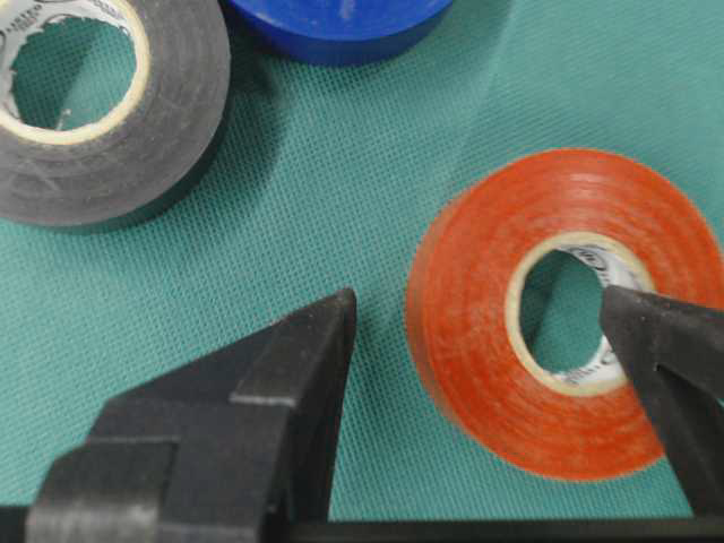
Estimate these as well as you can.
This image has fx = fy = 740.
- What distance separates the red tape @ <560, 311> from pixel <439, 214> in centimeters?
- about 4.0 centimetres
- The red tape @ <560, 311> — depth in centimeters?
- about 18.5 centimetres
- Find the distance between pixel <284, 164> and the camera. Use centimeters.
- about 17.8 centimetres
